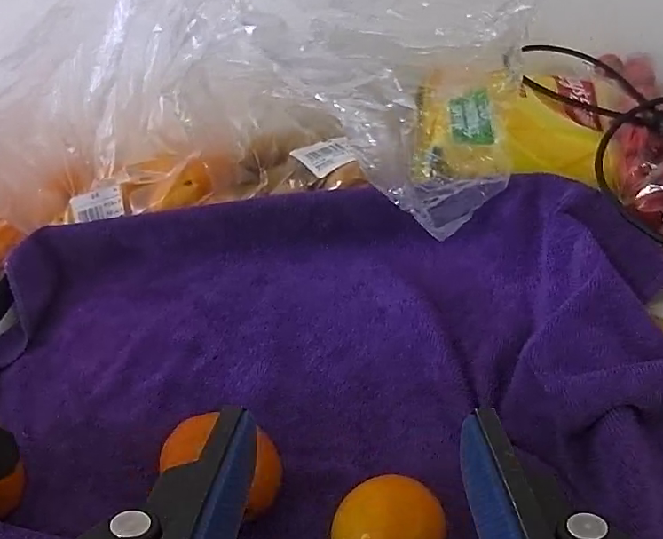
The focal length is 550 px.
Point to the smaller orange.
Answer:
(265, 477)

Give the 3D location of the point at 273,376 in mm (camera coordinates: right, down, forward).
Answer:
(-25, 46, 235)

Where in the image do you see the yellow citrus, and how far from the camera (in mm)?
(387,527), 143 mm

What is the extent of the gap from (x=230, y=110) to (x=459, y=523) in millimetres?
239

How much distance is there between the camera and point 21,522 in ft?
0.626

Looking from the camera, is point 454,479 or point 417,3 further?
point 417,3

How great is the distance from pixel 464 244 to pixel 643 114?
0.131 m

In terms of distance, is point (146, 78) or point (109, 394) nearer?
point (109, 394)

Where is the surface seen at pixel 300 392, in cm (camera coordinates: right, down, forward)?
(-1.3, 5.1, 22.5)

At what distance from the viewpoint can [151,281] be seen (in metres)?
0.315

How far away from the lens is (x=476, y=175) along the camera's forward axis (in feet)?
0.865

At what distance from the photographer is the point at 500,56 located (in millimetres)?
235

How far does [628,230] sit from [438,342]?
0.098 meters

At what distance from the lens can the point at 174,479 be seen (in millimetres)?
88

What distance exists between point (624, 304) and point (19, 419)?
28.2 centimetres

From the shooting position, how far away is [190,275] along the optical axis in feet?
1.018

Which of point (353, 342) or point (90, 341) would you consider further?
point (90, 341)

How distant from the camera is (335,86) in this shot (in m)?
0.199

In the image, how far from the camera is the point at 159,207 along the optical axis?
1.044ft
